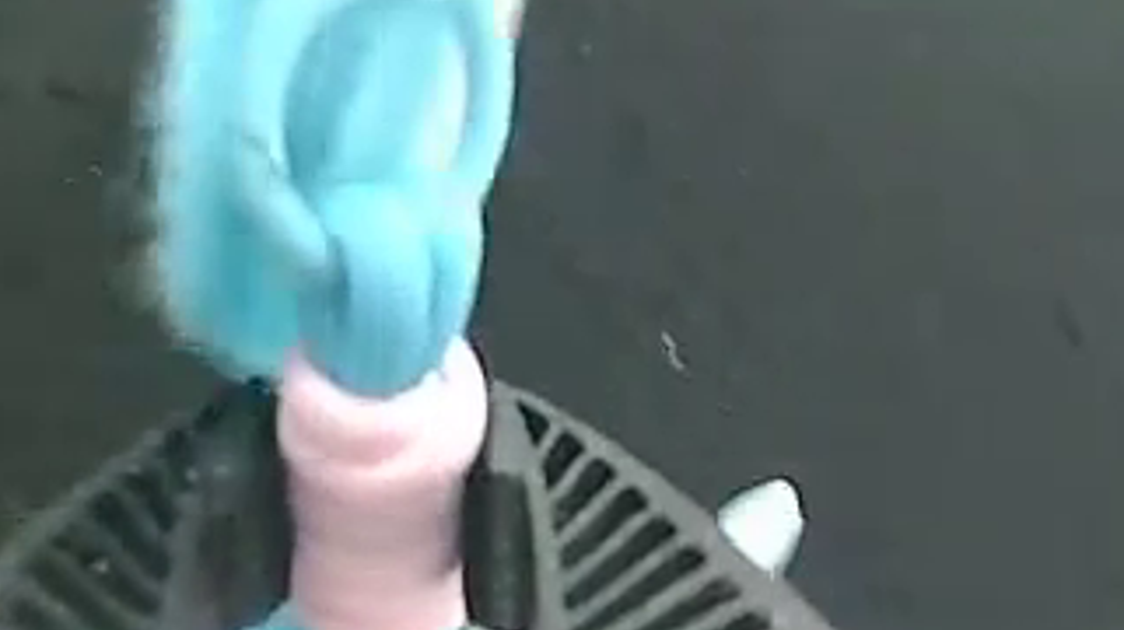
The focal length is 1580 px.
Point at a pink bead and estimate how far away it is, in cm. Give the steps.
Position in the image: (379, 498)
Edge pixels: (292, 510), (459, 496)
Span in pixels = √((459 − 292)² + (510 − 496)²) = 168 px
Physical span ≈ 1.3 cm
Depth = focal length × physical span ÷ span in pixels = 1580 × 1.3 ÷ 168 = 12.2 cm
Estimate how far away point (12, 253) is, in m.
0.268
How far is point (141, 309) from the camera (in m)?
0.275
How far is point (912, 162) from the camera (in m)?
0.391
